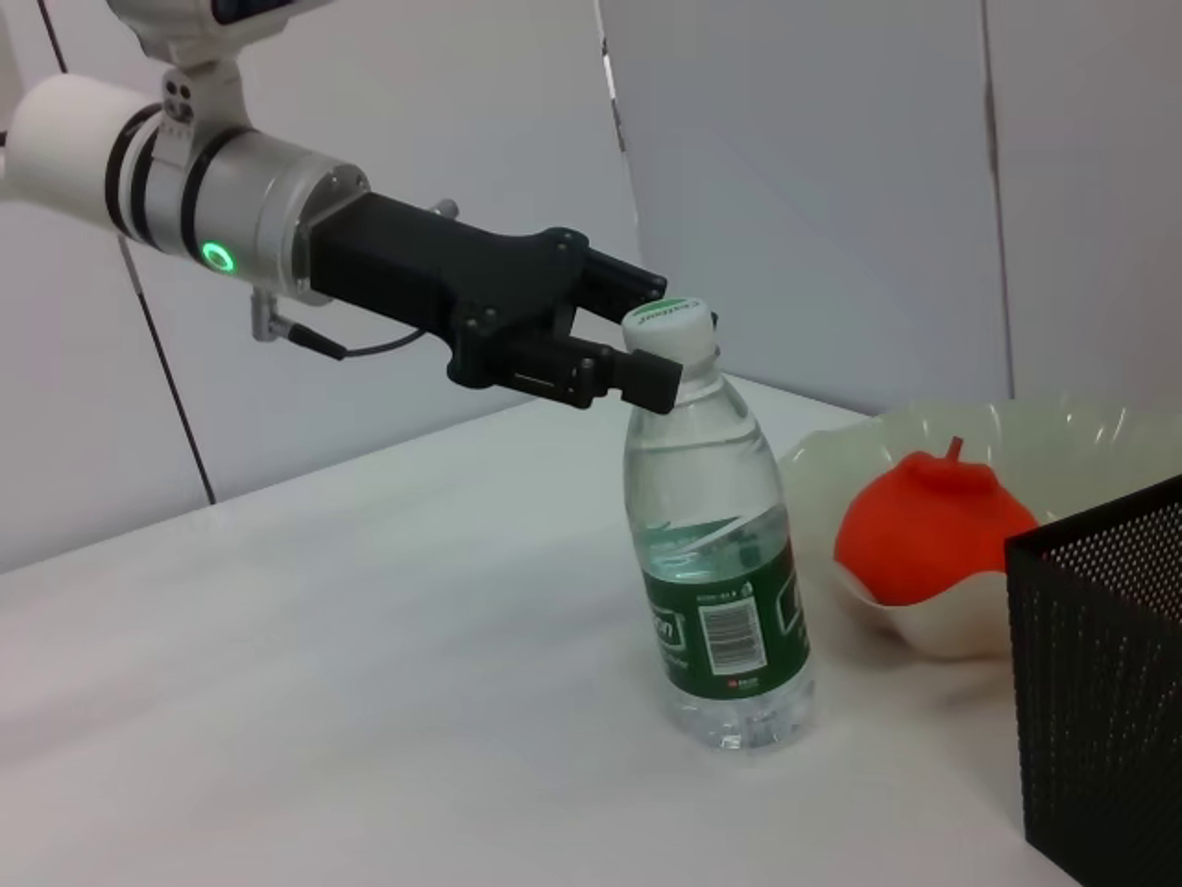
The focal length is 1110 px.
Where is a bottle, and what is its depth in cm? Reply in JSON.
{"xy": [704, 494], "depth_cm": 40.9}
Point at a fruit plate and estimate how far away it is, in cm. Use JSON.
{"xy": [1068, 453], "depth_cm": 56.9}
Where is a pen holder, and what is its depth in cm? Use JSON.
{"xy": [1081, 771], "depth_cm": 32.9}
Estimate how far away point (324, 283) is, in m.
0.41
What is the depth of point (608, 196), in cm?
96.2
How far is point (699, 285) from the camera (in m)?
0.92
